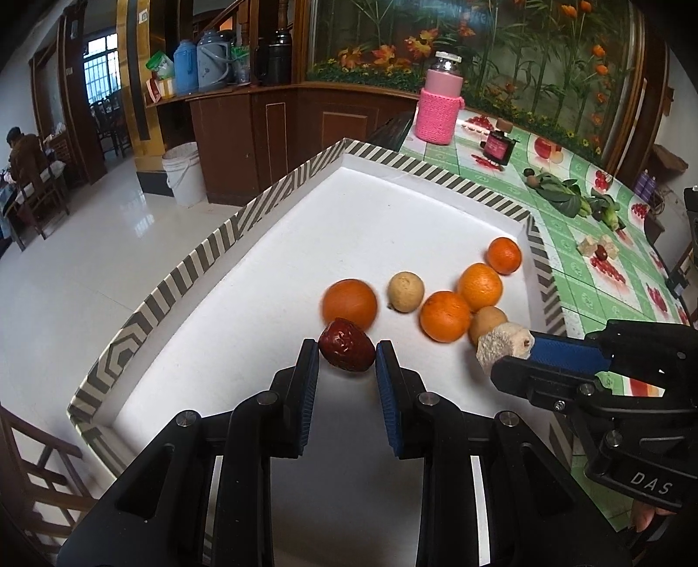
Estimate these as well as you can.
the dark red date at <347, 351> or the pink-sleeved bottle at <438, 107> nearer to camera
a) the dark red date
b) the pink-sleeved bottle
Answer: a
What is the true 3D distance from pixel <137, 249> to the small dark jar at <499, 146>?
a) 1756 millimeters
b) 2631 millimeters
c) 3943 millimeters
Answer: a
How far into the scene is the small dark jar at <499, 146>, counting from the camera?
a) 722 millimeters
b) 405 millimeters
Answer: b
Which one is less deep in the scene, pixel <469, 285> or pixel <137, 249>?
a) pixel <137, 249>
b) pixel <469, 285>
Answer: b
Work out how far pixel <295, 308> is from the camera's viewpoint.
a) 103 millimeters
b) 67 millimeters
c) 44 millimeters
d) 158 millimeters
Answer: d
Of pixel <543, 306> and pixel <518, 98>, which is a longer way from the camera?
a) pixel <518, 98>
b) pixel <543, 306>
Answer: a
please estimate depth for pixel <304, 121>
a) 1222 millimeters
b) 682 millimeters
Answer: a
